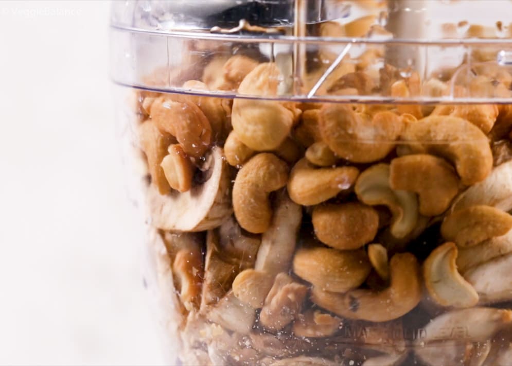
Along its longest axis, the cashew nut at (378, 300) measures 1 inch.
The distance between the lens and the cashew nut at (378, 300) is 11 inches.
